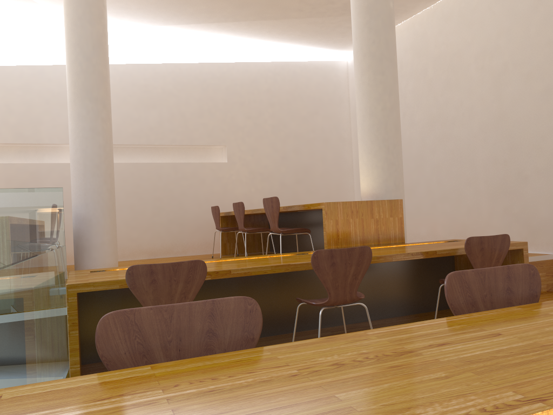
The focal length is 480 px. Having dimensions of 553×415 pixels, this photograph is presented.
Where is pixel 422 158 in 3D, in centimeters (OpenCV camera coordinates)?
(199, -67, 654)

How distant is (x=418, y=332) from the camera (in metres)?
1.11

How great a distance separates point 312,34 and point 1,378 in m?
6.68

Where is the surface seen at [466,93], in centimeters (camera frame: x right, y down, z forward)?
(229, -137, 575)

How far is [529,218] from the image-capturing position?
502 centimetres

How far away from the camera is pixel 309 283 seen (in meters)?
3.71

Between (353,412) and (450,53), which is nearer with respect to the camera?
(353,412)

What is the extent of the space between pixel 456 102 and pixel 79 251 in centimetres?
468

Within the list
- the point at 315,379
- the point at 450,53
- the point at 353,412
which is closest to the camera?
the point at 353,412

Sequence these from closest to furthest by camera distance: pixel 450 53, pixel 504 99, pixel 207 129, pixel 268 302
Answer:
pixel 268 302 → pixel 504 99 → pixel 450 53 → pixel 207 129

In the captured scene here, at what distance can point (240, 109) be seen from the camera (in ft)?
24.5

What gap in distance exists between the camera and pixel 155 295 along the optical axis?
229 centimetres

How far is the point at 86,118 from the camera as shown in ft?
15.9

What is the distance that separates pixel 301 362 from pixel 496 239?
8.60 feet

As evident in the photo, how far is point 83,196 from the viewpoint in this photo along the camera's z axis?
4.81 m

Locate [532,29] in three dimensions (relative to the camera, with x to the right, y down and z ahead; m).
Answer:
(2.62, -1.82, 4.90)

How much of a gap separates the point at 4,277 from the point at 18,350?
31 cm

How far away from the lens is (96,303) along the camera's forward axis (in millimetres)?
3122

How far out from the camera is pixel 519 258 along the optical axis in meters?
3.62

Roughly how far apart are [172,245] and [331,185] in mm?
2804

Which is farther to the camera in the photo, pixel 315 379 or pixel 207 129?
pixel 207 129

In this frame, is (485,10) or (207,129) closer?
(485,10)

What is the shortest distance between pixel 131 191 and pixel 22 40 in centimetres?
247
